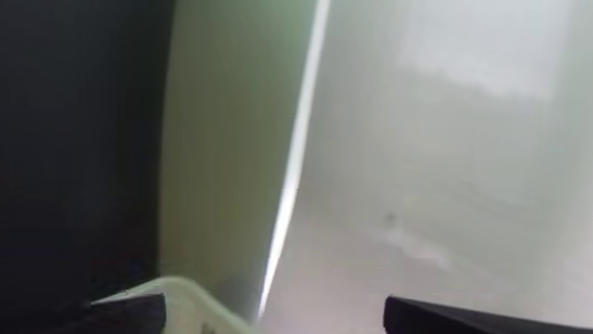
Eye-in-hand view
Euclidean the point at (20, 238)–the point at (141, 95) (centimeters): 58
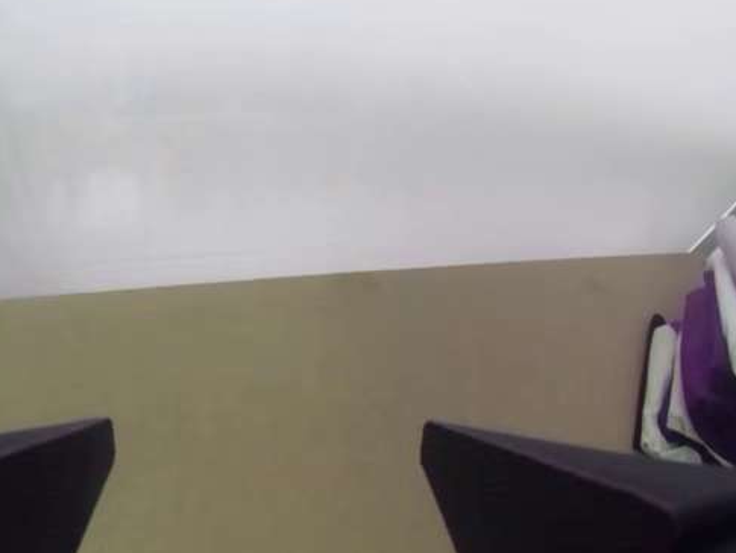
Euclidean the point at (363, 53)–the point at (96, 351) (centimeters): 34
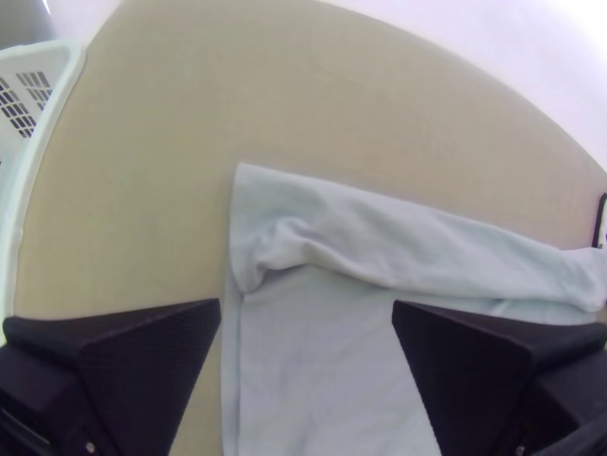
Euclidean the point at (228, 180)–the point at (505, 92) (centimeters): 45
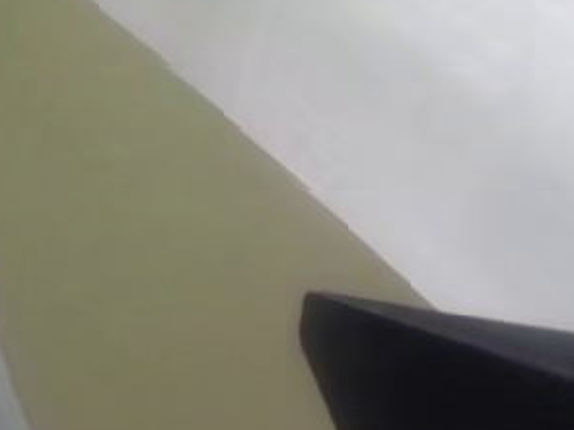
Euclidean the point at (528, 98)–the point at (302, 94) (centimeters): 25
